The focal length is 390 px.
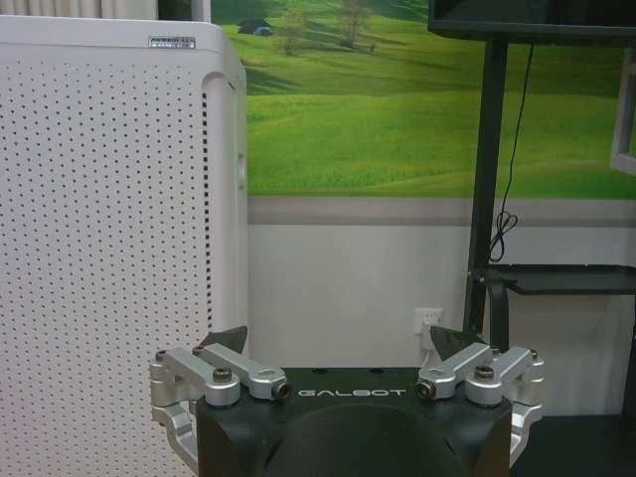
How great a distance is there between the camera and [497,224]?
1082 mm

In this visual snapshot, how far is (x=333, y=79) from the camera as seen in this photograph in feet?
3.554

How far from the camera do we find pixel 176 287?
642 mm

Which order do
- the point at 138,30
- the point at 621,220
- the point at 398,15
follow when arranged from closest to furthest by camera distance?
1. the point at 138,30
2. the point at 398,15
3. the point at 621,220

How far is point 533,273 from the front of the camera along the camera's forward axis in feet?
3.394

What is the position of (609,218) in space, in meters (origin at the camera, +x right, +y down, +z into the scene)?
(0.868, -0.080, 1.162)

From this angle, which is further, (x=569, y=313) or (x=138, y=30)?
(x=569, y=313)

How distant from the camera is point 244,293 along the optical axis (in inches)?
34.14

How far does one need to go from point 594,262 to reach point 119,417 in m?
1.313

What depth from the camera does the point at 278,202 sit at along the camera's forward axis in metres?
1.138

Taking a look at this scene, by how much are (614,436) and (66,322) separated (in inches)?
56.82

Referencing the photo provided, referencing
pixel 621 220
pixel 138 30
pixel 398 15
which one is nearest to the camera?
pixel 138 30

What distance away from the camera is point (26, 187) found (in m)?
0.609

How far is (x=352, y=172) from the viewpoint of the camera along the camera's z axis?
3.699 feet

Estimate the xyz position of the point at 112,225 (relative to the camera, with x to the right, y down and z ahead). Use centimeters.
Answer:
(-32.9, -3.1, 62.2)

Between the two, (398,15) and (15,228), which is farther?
(398,15)

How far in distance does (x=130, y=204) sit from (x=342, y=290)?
2.321ft

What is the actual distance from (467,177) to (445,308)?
40.0cm

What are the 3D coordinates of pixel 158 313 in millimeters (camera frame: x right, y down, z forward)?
(-266, 114, 648)

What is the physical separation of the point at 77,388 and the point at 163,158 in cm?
42.1

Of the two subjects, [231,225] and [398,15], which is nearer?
[231,225]

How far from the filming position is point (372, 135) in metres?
1.111

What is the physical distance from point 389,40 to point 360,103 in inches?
7.30
